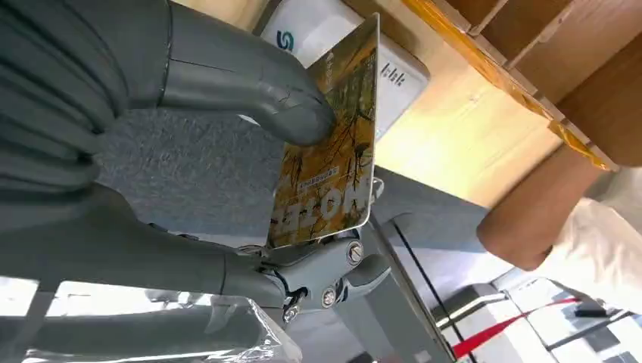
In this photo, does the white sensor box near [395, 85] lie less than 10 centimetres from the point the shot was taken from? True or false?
false
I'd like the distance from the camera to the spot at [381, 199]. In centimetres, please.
Estimated at 194.6 centimetres.
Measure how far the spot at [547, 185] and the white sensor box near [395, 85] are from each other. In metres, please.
Looks like 0.397 metres.
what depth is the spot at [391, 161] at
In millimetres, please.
About 353 millimetres from the camera.
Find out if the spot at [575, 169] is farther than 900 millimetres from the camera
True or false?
false
